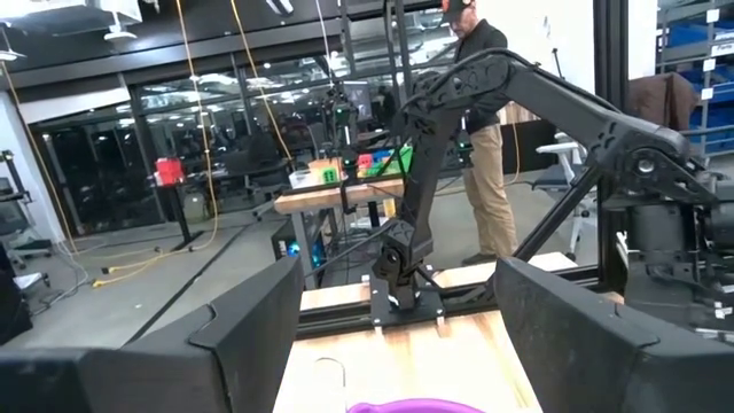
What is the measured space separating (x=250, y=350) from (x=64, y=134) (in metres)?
5.688

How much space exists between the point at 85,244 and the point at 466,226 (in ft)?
15.356

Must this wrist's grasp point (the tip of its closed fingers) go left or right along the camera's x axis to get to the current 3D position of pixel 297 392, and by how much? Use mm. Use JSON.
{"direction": "left", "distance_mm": 112}

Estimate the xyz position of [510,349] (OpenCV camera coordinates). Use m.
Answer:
(0.207, 0.203, 0.539)

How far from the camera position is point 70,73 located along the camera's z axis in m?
4.131

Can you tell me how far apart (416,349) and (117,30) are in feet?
14.433

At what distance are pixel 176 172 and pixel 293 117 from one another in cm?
141.4

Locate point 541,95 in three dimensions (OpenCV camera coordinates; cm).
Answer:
(18.8, -12.5, 40.3)

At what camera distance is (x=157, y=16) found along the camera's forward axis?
13.296 feet

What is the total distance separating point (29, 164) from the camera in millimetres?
4169

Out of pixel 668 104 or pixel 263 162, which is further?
pixel 263 162

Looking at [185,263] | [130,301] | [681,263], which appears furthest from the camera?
[185,263]

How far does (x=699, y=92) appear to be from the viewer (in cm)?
379.0

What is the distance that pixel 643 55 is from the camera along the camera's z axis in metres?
3.757

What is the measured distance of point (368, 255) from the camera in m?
2.631

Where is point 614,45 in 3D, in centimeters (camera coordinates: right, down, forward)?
(35.9, -24.2, 53.9)

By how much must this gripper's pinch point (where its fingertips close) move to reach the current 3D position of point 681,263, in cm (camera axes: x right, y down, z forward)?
(28.5, 3.1, 23.7)

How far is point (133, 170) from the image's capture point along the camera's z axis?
4.531 metres

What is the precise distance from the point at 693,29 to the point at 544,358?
17.131ft

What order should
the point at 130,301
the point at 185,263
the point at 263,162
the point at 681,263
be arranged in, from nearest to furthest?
the point at 681,263
the point at 130,301
the point at 185,263
the point at 263,162

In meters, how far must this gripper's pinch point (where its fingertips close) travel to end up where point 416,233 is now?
0.490

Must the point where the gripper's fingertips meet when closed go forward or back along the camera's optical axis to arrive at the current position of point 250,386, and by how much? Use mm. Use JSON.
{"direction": "back", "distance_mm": 39}

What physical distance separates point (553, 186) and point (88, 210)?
5237mm

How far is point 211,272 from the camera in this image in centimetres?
334.5

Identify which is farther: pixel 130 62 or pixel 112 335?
pixel 130 62

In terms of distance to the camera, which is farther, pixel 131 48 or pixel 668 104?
pixel 131 48

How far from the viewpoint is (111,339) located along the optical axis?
8.117 feet
